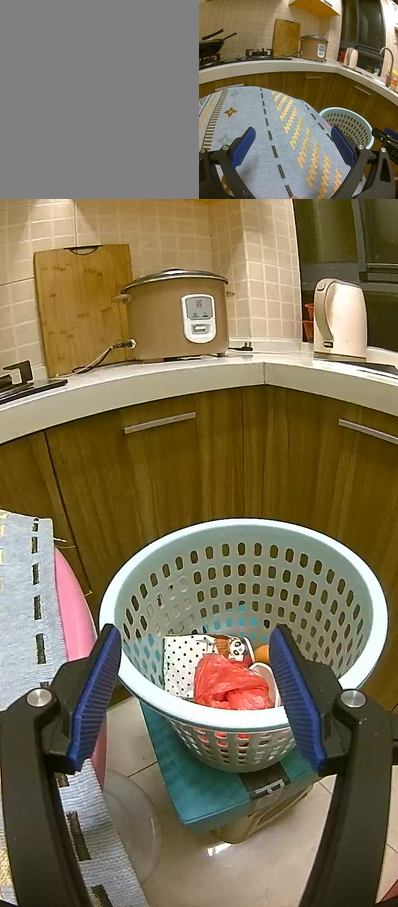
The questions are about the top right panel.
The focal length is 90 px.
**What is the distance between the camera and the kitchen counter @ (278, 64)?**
Roughly 42.2 centimetres.

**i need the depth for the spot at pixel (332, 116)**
Roughly 45.1 centimetres.

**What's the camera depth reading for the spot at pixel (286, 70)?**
Roughly 46.2 centimetres.

